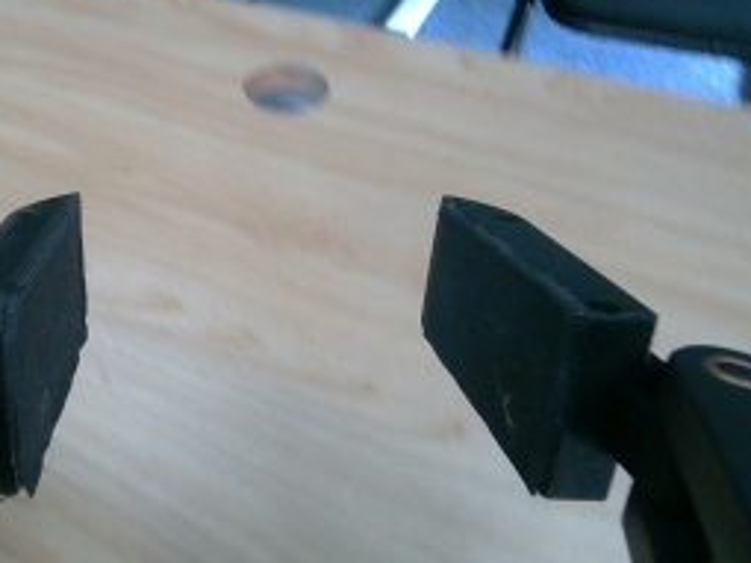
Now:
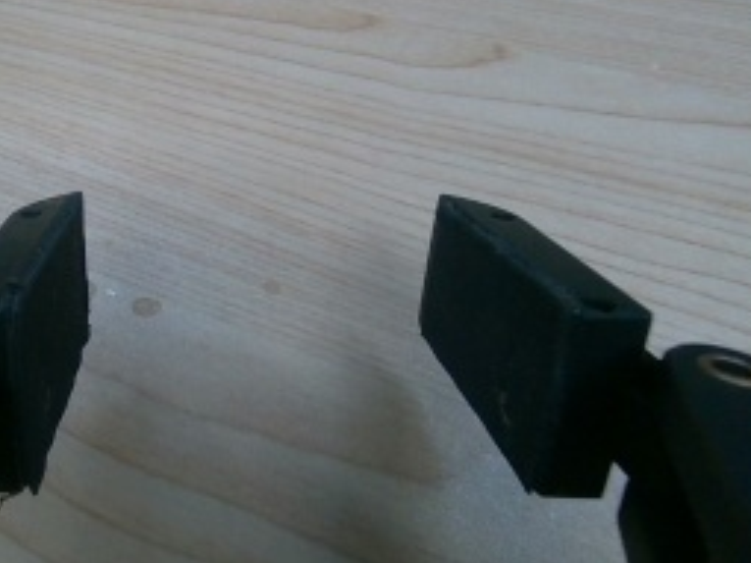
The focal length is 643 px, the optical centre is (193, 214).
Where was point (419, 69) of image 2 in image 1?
[400, 437]
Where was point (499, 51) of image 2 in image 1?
[458, 427]
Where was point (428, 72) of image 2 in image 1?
[406, 440]
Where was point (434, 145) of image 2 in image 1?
[403, 507]
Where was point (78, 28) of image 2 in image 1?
[163, 368]
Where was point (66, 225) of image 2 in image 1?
on the gripper
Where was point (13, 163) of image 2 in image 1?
[114, 485]
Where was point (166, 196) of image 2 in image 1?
[216, 527]
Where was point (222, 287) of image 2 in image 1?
out of view
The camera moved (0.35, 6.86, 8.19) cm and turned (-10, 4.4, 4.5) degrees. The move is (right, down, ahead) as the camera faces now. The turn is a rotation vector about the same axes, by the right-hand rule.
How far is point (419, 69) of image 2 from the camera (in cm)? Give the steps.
In image 1: (400, 437)
Lens distortion: small
Without the rotation = (400, 437) rotated by (10, -4.4, -4.5) degrees = (351, 300)
Shift in y = 300 - 69 = 231 px
Pixels from centre = 300 - 214 = 86 px
Depth = (focal length * move down - pixels from centre * move ahead) / shift = (643 * 6.86 - 86 * 8.19) / 231 = (4410.98 - 704.34) / 231 = 3706.64 / 231 = 16.0 cm
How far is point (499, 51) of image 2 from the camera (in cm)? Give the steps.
In image 1: (458, 427)
Lens distortion: small
Without the rotation = (458, 427) rotated by (10, -4.4, -4.5) degrees = (404, 286)
Shift in y = 286 - 51 = 235 px
Pixels from centre = 286 - 214 = 72 px
Depth = (focal length * move down - pixels from centre * move ahead) / shift = (643 * 6.86 - 72 * 8.19) / 235 = (4410.98 - 589.68) / 235 = 3821.3 / 235 = 16.3 cm
